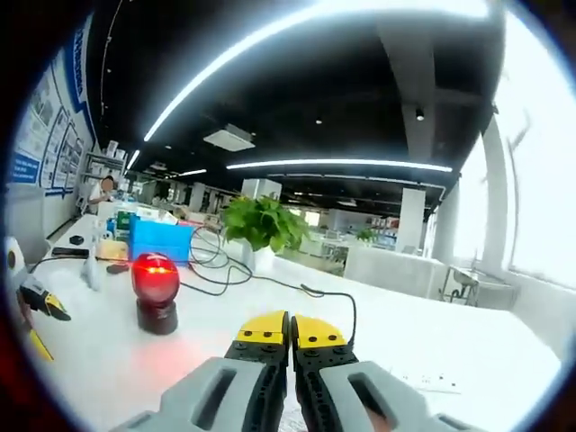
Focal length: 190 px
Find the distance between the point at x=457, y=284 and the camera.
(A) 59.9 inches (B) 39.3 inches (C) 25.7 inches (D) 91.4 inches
A

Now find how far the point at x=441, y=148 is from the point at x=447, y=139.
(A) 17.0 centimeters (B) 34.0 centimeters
B

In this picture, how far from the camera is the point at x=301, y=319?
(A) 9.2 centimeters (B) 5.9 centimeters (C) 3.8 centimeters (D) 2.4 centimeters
A

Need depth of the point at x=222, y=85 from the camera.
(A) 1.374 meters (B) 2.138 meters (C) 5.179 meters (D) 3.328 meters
B

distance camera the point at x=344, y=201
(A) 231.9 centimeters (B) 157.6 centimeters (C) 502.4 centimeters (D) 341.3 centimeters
C

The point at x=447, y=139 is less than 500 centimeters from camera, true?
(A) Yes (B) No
A

